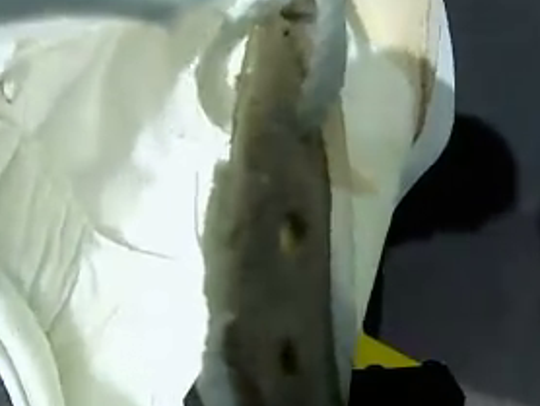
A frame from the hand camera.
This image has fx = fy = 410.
Judging from the image, how far is the point at (480, 280) from the point at (424, 290), in cm?
=> 2.8 cm
Has the point at (445, 300) got more than 10 cm of space between it and the camera?
=> yes
Tell me if the point at (527, 232) is beyond 10 cm from the camera.
=> yes
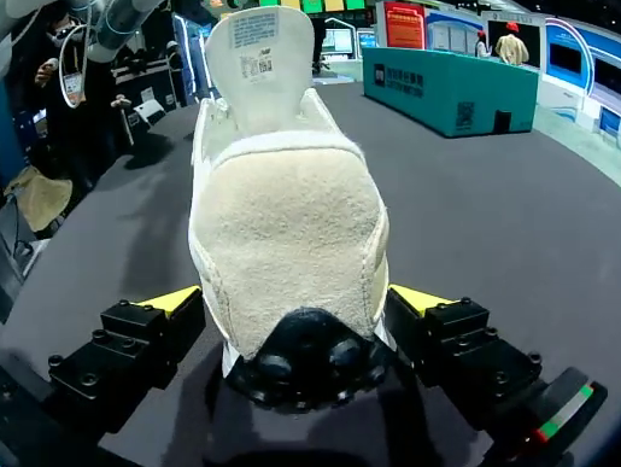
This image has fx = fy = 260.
Judging from the image, how far is the point at (138, 241) from the point at (470, 309), in cm?
=> 26.8 cm
Has the point at (503, 233) got more than 10 cm of space between it and the camera?
=> yes
Tell me if the point at (470, 309) is beyond 5 cm from the camera.
=> yes
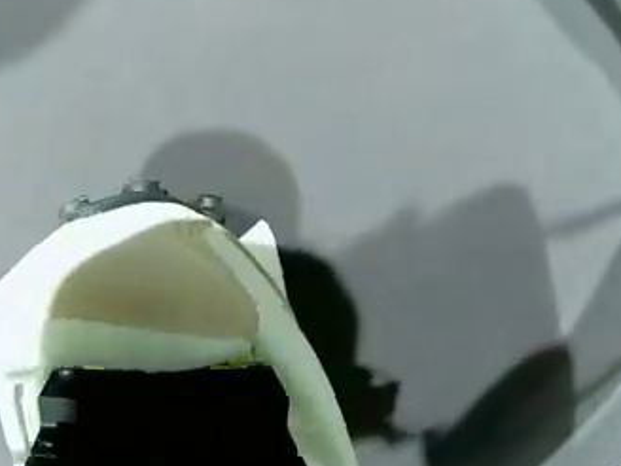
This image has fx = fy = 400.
Judging from the image, how far is the point at (16, 48) from the point at (50, 186), in cm?
=> 8.5 cm
Has the point at (50, 186) got more than 20 cm of space between it and the camera?
=> no
Tell me if the point at (16, 48) is beyond 30 cm from the camera.
=> no
